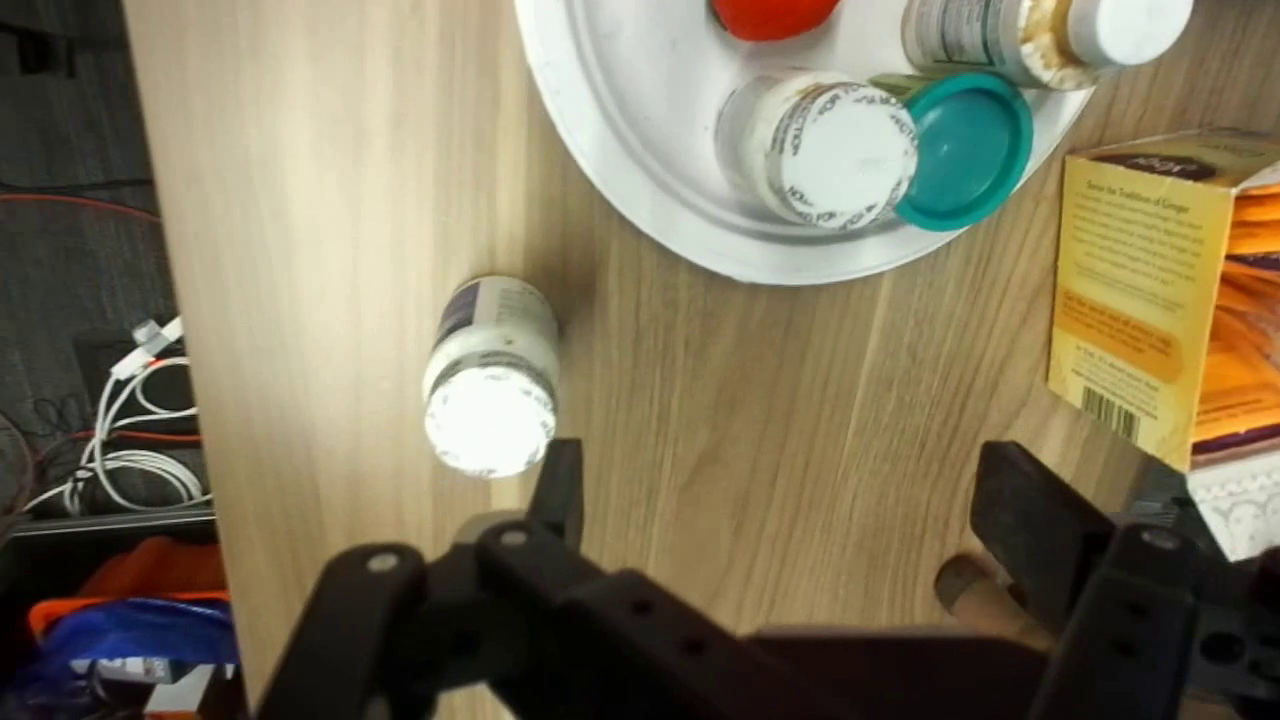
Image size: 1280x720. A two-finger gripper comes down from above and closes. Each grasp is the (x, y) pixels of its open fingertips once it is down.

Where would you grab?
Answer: [[393, 362], [587, 386]]

